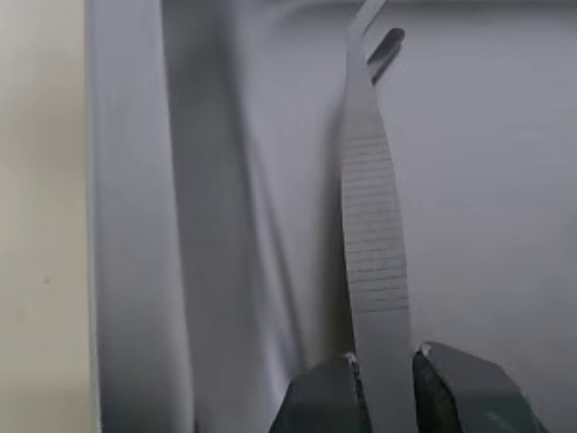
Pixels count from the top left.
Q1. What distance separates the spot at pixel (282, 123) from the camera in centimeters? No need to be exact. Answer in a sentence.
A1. In camera coordinates, the spot at pixel (282, 123) has a depth of 13 cm.

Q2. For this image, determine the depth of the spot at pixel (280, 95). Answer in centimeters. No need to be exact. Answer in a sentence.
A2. The z-distance from the camera to the spot at pixel (280, 95) is 13 cm.

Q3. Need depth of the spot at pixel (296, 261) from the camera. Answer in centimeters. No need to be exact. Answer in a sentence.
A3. The camera sees the spot at pixel (296, 261) at a depth of 11 cm.

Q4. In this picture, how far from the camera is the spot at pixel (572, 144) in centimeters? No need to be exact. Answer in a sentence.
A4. The spot at pixel (572, 144) is at a depth of 13 cm.

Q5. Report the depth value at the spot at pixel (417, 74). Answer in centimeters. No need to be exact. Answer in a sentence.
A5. The z-distance from the camera to the spot at pixel (417, 74) is 14 cm.

